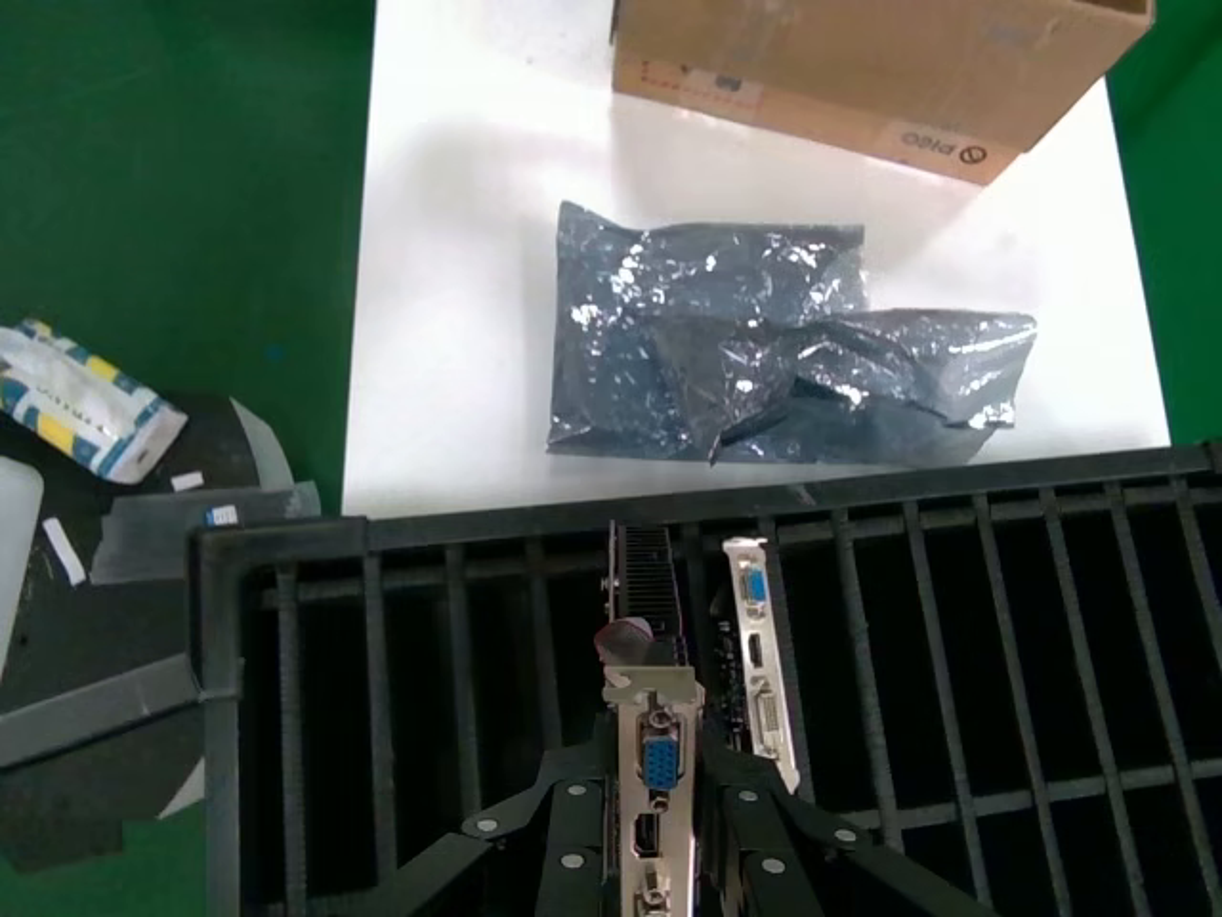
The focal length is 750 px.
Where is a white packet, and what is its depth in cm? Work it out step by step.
Position in the image: (79, 390)
Edges: (48, 442), (102, 361)
Span in the image = √((102 − 48)² + (442 − 361)²) = 97 px
True span ≈ 10.9 cm
Depth = focal length × true span ÷ span in the image = 750 × 10.9 ÷ 97 = 84.3 cm
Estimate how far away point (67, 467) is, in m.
0.904
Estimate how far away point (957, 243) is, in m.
0.570
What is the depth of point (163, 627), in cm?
88.5
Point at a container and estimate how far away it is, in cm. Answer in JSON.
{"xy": [783, 363], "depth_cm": 42.9}
